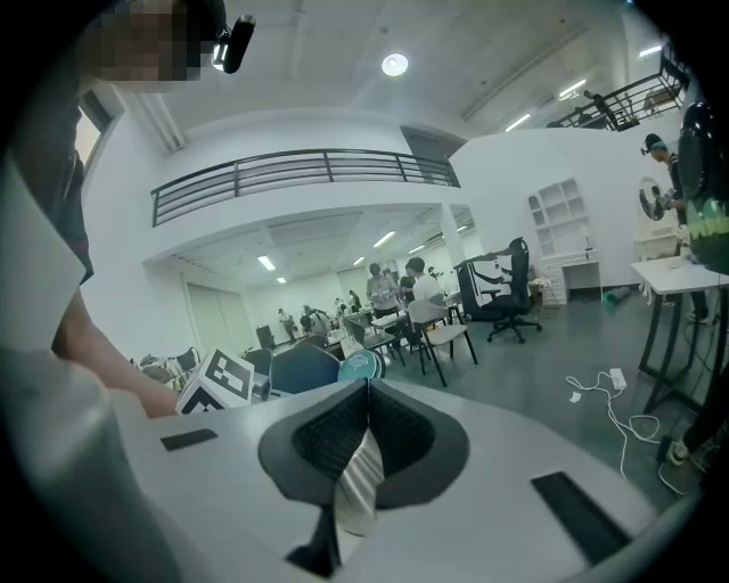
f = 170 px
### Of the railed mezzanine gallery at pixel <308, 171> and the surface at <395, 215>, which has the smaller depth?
Going with the railed mezzanine gallery at pixel <308, 171>.

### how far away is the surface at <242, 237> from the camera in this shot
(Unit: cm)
Around 273.2 cm.

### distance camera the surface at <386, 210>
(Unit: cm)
307.8 cm.

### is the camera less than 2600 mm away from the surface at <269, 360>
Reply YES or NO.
YES

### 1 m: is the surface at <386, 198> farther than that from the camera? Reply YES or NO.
YES

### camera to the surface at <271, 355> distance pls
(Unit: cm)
I'd estimate 131.9 cm.

